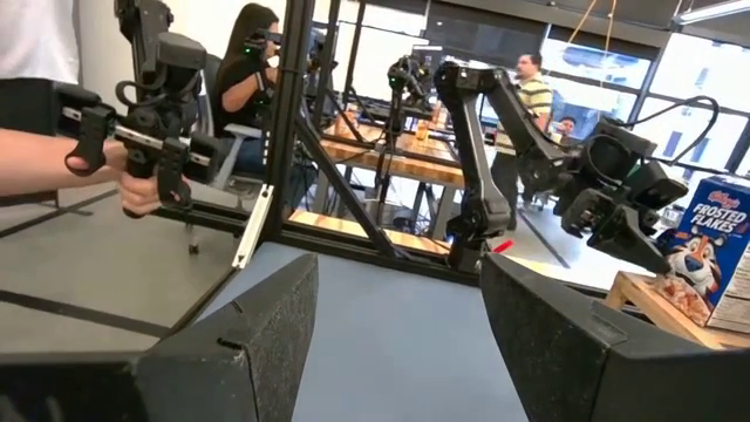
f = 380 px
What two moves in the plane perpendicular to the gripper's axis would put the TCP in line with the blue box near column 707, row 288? Right: 27.9 cm / down: 12.4 cm
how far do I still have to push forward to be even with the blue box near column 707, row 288 18.4 cm
